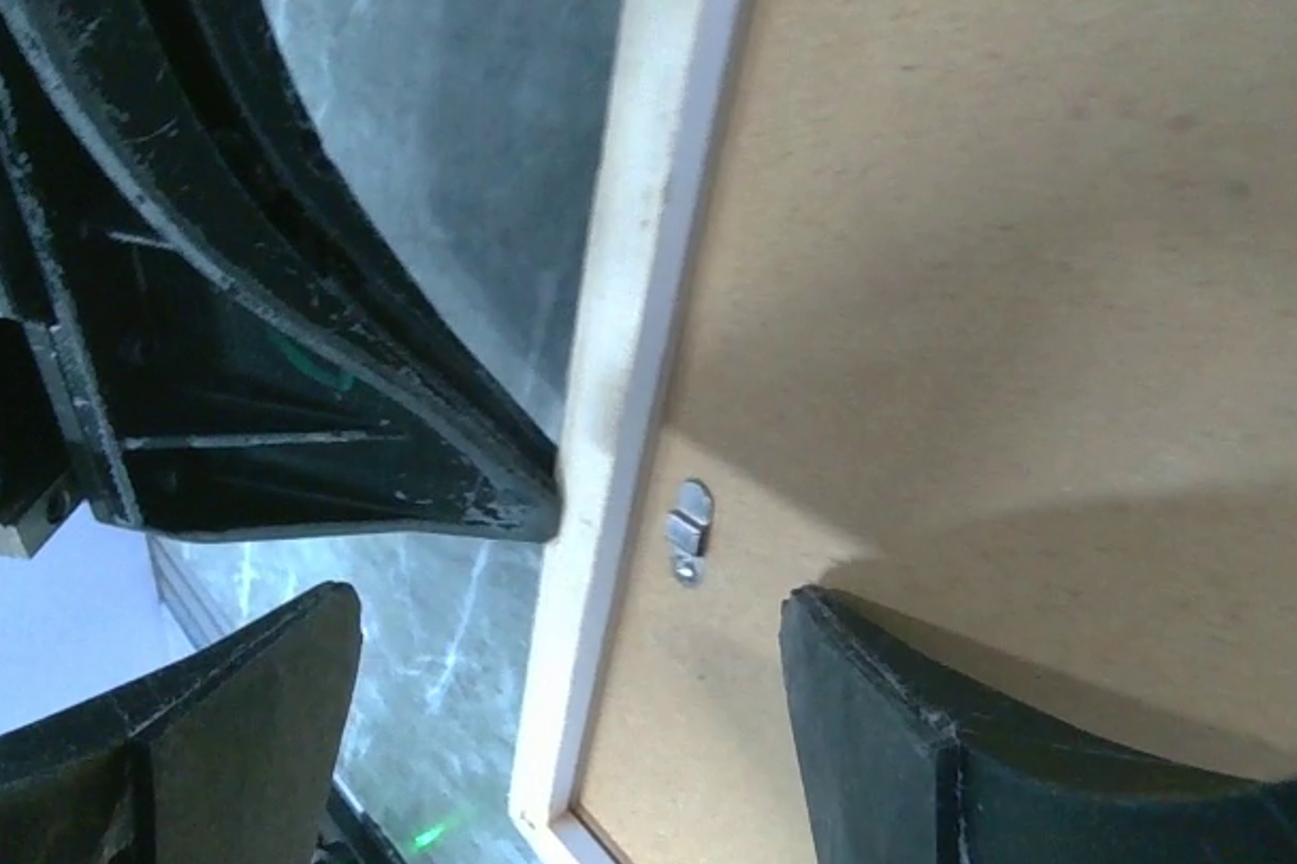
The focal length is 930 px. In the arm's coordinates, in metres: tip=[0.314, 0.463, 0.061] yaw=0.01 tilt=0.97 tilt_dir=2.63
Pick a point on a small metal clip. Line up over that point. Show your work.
Small metal clip: at (692, 517)
Spot straight below the gripper: (712, 543)
Error right in the picture ≈ -0.006 m
Error up in the picture ≈ 0.003 m
Picture right, in the arm's axes = (cos(yaw), sin(yaw)) = (cos(0.01), sin(0.01)) = (1.000, 0.010)
Picture up, in the arm's axes = (-sin(yaw), cos(yaw)) = (-0.010, 1.000)
Move = error right × picture right + error up × picture up = -0.006 × (1.000, 0.010) + 0.003 × (-0.010, 1.000) = (-0.006, 0.003) m
Target = tip + move = (0.314, 0.463) + (-0.006, 0.003) = (0.308, 0.466) m
Length of the move = √((-0.006)² + 0.003²) = 0.007 m
Lined up before moving (within 0.02 m)? 0.007 < 0.02, so yes
